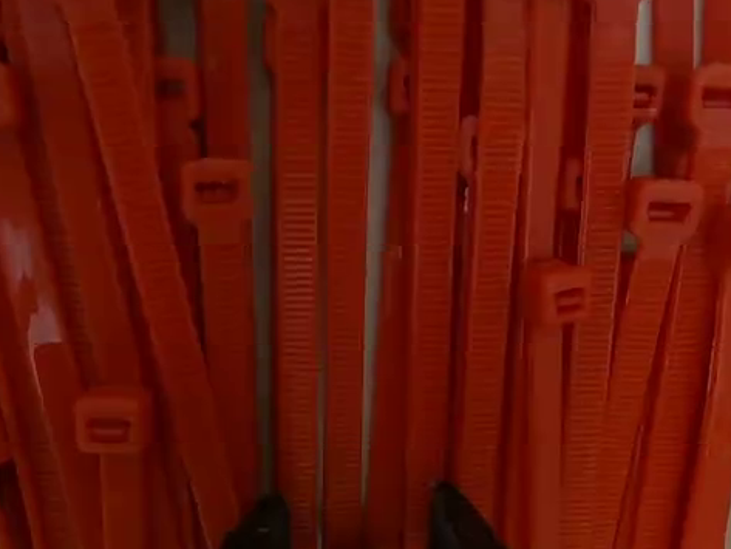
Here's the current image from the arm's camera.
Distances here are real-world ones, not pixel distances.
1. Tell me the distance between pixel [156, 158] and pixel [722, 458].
Close to 3.8 in.
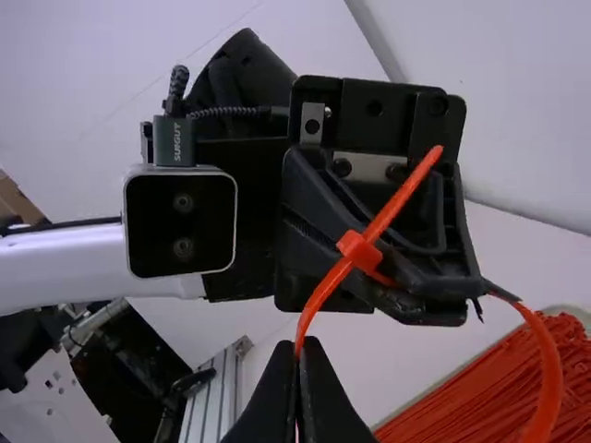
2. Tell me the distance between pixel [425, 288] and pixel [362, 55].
Close to 31.3 in.
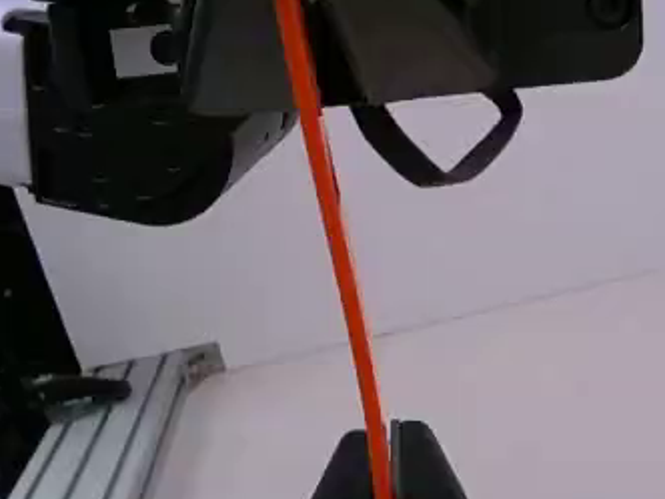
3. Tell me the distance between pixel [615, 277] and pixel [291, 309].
Close to 14.4 in.
